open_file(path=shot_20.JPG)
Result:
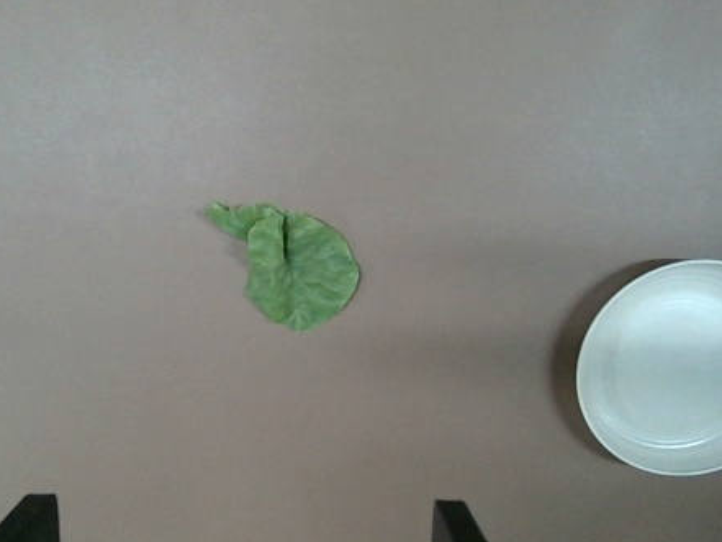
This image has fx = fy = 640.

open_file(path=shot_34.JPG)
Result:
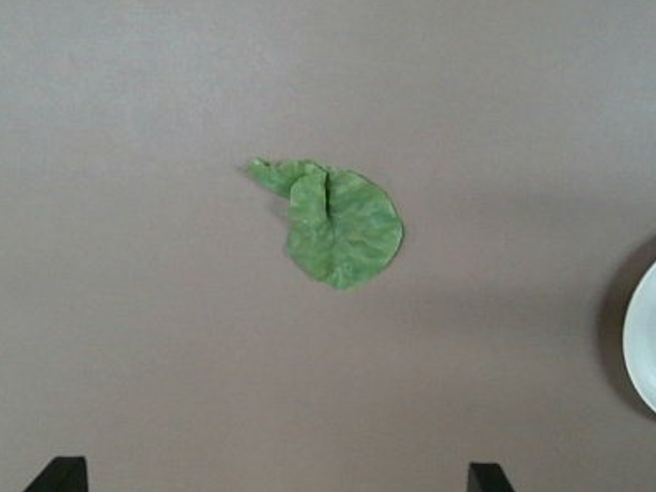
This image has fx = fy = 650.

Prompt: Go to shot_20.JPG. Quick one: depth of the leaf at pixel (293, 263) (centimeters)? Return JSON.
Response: {"answer_cm": 57.3}

